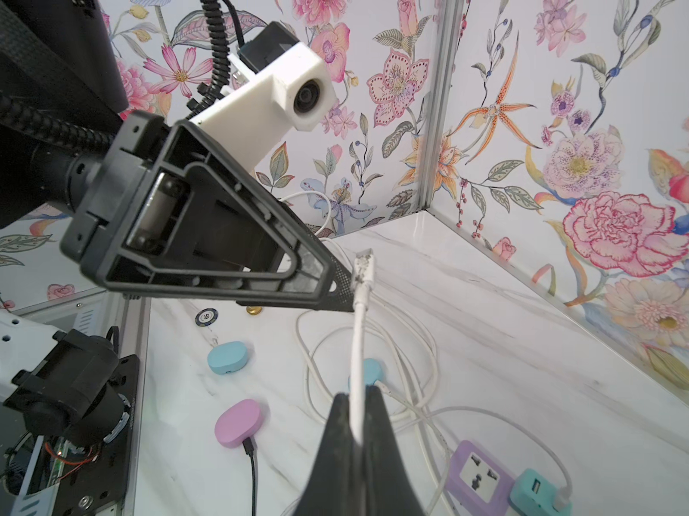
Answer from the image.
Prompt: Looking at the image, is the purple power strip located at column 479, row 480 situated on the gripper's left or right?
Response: My answer: right.

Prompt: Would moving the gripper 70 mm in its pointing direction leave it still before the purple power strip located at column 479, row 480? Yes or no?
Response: yes

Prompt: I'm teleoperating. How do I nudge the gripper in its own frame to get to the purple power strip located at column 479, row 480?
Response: You'd move 150 mm to the right, 277 mm down and 120 mm forward.

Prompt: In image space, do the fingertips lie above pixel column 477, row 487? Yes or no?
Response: Yes.

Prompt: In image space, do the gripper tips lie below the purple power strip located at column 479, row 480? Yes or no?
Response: No.

